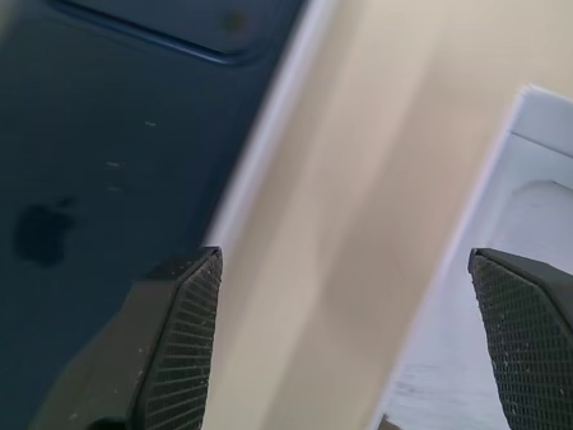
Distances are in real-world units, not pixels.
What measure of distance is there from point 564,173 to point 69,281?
145mm

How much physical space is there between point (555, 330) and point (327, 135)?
10.1 centimetres

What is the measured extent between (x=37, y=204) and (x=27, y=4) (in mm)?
61

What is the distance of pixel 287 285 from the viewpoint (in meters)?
0.15

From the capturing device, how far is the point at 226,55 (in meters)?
0.14

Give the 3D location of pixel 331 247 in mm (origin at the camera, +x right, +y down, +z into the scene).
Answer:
(14, 10, 152)

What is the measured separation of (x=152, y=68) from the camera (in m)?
0.15

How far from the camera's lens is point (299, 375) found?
0.15 meters

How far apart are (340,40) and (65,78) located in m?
0.09

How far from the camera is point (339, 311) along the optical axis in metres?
0.15

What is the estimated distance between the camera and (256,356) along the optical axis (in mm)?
150

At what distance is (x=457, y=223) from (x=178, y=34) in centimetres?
9.7

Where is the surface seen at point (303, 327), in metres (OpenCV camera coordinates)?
(0.005, 0.033, 0.149)

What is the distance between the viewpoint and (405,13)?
0.534 ft

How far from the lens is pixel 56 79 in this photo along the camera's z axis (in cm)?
14.8

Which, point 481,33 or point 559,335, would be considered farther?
point 481,33

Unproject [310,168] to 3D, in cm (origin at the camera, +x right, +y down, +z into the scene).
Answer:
(0.7, -1.5, 15.8)

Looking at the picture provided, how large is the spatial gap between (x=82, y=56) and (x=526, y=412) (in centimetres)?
14.4

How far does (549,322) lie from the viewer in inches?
2.83

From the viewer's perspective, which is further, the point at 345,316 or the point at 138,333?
the point at 345,316

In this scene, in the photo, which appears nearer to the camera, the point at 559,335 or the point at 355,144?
the point at 559,335
